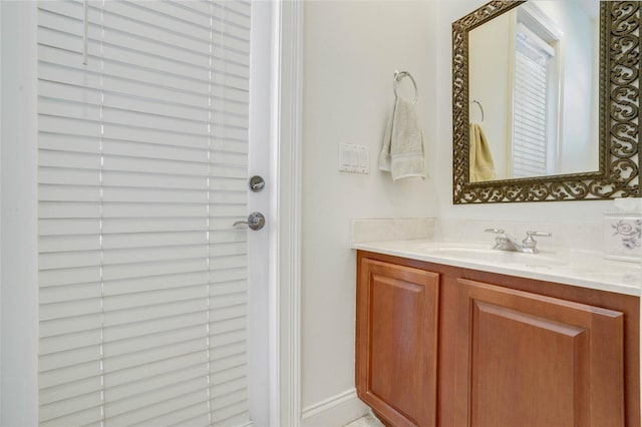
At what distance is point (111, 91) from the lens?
0.86m

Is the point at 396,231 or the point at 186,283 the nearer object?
the point at 186,283

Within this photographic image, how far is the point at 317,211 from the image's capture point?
1.20 m

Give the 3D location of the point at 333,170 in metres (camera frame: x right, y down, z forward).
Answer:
(0.05, -0.18, 1.24)

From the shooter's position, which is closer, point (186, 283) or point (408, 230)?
point (186, 283)

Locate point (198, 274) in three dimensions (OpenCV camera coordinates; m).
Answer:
(-0.43, 0.21, 1.00)

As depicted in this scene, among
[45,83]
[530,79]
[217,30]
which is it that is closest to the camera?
[45,83]

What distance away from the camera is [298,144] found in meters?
1.12

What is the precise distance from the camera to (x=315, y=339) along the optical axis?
1189mm

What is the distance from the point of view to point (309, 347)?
1.18 metres

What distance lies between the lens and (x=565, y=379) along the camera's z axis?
2.13 ft

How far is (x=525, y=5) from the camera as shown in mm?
1232

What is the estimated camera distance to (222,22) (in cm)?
102

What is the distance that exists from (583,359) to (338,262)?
81cm

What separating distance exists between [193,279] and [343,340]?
69 centimetres

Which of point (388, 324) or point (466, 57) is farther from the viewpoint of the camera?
point (466, 57)

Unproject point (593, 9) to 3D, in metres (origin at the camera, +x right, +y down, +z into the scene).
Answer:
(0.98, -0.73, 1.03)

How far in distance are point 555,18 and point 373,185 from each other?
97cm

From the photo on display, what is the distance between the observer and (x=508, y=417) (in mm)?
752

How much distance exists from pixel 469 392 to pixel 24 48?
155 cm

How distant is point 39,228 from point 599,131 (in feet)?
5.89

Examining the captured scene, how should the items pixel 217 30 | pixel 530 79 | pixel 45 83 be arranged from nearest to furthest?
pixel 45 83 → pixel 217 30 → pixel 530 79

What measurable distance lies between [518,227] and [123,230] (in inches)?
58.7
